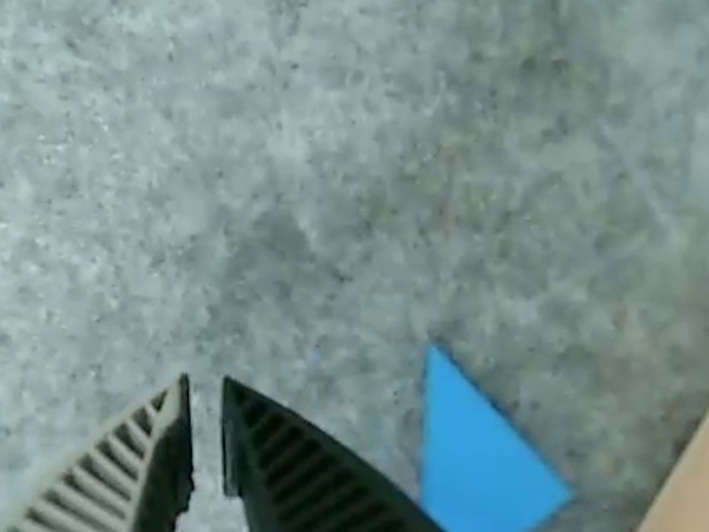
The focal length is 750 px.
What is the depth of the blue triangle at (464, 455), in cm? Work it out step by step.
True size: about 2.0 cm
Edges: (422, 495), (504, 419)
Size in the image = sqrt((504 - 422)^2 + (495 - 419)^2) = 112 px
Depth = focal length * true size / size in the image = 750 * 2.0 / 112 = 13.4 cm
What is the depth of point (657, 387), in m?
0.134
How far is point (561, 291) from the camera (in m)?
0.133
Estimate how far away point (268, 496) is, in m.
0.100
